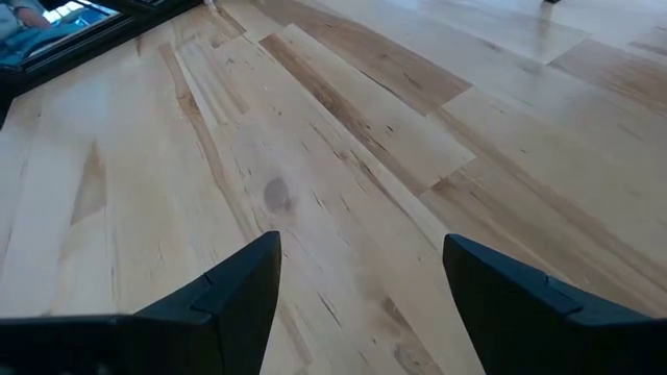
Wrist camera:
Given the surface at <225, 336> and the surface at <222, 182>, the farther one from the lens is the surface at <222, 182>.
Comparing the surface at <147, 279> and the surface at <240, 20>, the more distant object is the surface at <240, 20>.
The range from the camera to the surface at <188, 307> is 6.0 cm.
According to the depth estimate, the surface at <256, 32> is 38.8 cm from the camera.
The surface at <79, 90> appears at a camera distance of 42.6 cm.
